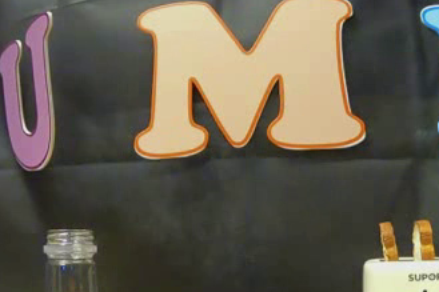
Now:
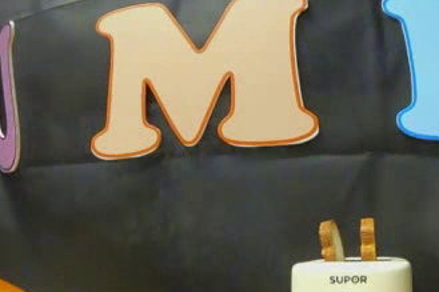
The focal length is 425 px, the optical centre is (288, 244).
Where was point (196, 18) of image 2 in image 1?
[241, 19]
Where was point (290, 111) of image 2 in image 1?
[338, 115]
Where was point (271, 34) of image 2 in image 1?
[318, 39]
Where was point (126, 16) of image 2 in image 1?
[169, 14]
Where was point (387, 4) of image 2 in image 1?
[426, 16]
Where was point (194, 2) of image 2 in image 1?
[236, 2]
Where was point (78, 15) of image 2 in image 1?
[110, 10]
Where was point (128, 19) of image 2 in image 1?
[172, 16]
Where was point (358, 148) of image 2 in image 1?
[401, 153]
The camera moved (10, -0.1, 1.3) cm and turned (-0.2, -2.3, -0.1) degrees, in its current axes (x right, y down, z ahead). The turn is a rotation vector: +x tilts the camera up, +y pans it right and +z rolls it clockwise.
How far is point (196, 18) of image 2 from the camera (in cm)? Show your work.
Match in image 1: (241, 19)
Lens distortion: too large to triangulate
Estimated depth ~ 61.9 cm
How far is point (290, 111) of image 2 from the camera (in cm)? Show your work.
Match in image 1: (338, 115)
Lens distortion: too large to triangulate
Estimated depth ~ 61.6 cm
